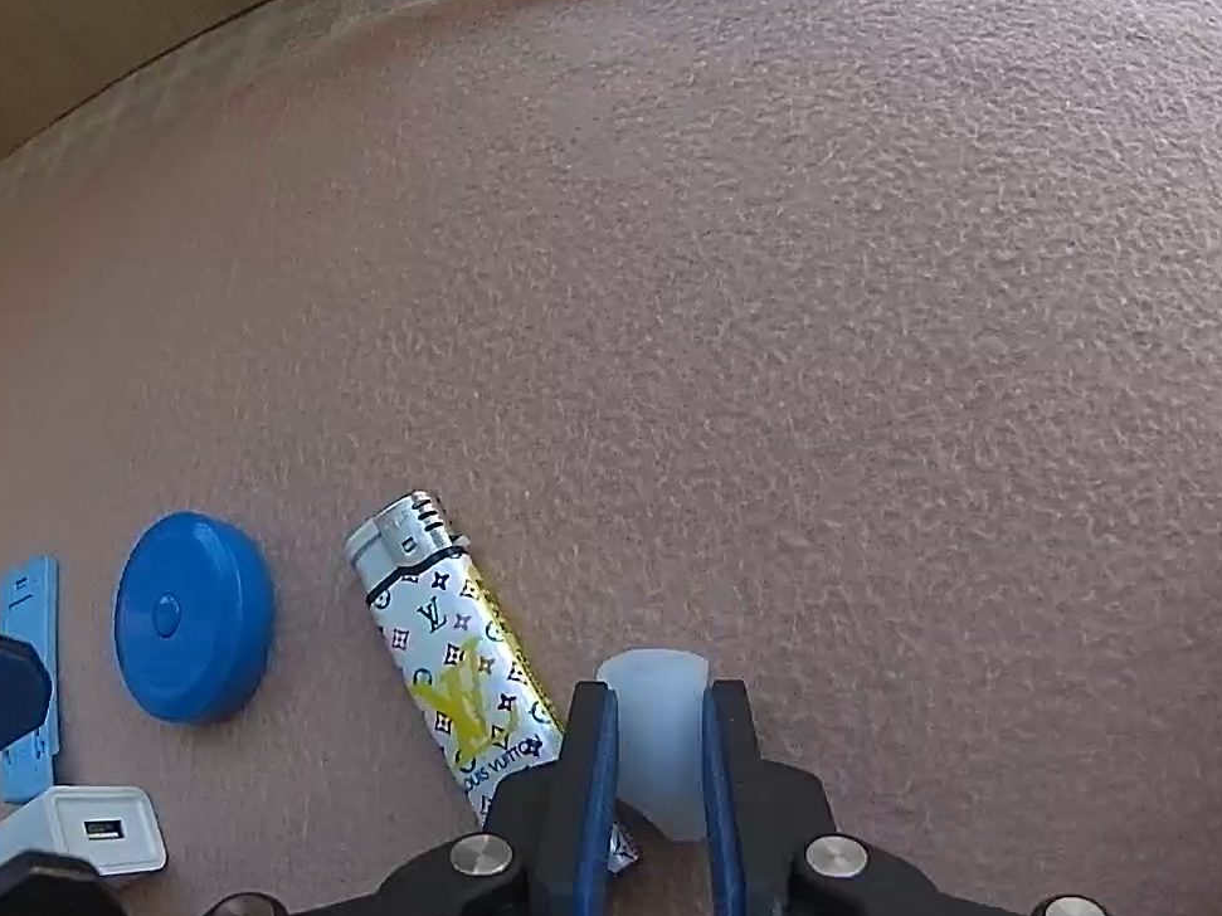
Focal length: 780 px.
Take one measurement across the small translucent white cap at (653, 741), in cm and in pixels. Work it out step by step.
Physical size ~ 3.0 cm
Edge pixels: (653, 648), (653, 827)
Apparent size = 827 - 648 = 179 px
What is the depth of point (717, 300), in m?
0.148
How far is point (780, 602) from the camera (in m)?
0.132
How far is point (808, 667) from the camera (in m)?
0.128
